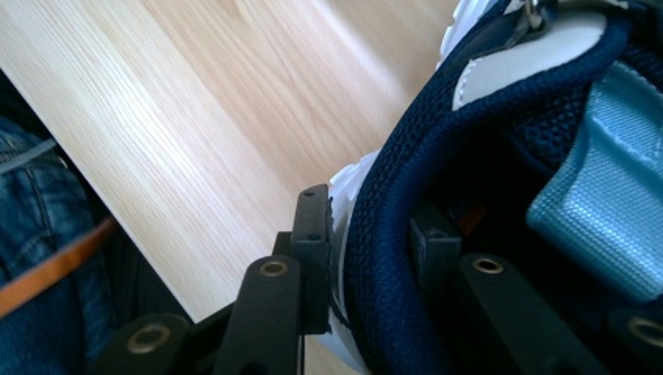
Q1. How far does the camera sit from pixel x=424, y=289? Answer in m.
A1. 0.076

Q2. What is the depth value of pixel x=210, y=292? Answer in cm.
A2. 18.1

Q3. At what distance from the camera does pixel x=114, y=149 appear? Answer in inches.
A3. 7.3

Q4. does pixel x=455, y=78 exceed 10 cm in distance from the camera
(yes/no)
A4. no

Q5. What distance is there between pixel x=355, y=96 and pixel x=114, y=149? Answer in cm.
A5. 13.6

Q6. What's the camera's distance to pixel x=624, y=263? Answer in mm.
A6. 69

